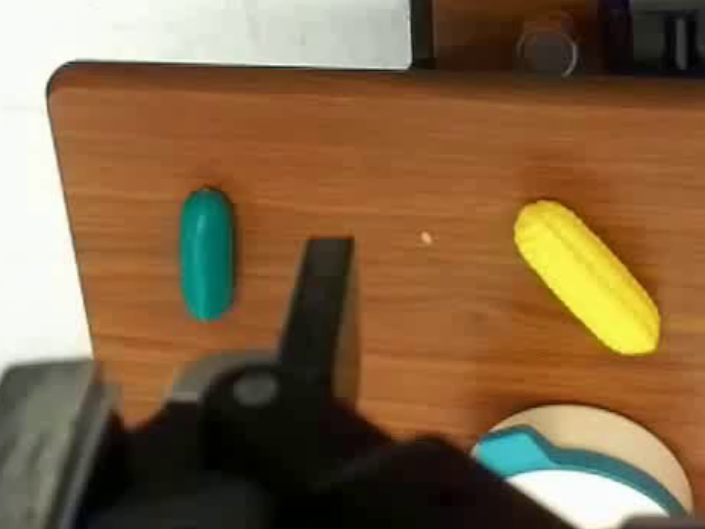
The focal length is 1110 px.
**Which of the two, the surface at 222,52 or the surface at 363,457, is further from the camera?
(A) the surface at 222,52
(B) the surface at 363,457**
(A)

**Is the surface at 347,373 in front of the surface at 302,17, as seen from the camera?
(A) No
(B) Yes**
(B)

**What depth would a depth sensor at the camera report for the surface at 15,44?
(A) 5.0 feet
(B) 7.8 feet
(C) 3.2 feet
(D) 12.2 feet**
(A)

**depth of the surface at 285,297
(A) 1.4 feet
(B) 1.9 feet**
(B)

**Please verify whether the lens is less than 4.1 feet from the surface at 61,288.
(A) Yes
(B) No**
(B)

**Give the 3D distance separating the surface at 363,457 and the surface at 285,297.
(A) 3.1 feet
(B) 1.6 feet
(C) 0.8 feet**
(B)

